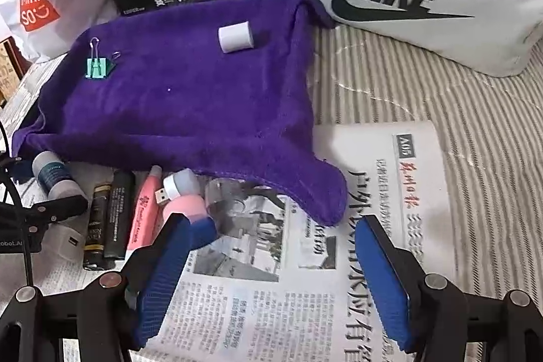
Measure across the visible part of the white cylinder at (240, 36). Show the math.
True span ≈ 3.5 cm
Endpoints: (219, 42), (252, 34)
Span in the image = √((252 - 219)² + (42 - 34)²) = 34 px
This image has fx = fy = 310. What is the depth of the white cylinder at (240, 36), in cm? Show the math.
Depth = focal length × true span / span in the image = 310 × 3.5 / 34 = 31.9 cm
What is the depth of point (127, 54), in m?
0.368
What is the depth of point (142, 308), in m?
0.067
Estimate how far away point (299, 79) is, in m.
0.240
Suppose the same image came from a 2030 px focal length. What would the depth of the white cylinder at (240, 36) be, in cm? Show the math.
Depth = focal length × true span / span in the image = 2030 × 3.5 / 34 = 209.0 cm
